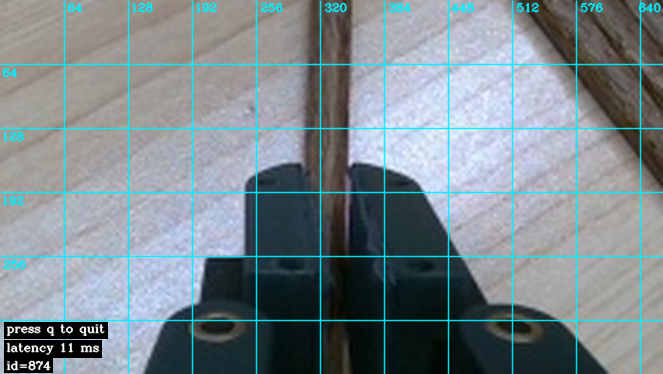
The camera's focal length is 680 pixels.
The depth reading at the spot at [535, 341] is 7.4cm.
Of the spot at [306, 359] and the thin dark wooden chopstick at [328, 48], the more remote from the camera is the thin dark wooden chopstick at [328, 48].
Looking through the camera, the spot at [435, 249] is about 8.5cm away.
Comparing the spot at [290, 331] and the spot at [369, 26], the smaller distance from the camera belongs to the spot at [290, 331].
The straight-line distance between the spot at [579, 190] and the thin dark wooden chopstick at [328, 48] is 5.1cm.
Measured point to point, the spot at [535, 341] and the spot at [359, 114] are 5.8cm apart.
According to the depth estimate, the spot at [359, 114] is 12.1cm from the camera.
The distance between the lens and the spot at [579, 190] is 12.2cm.
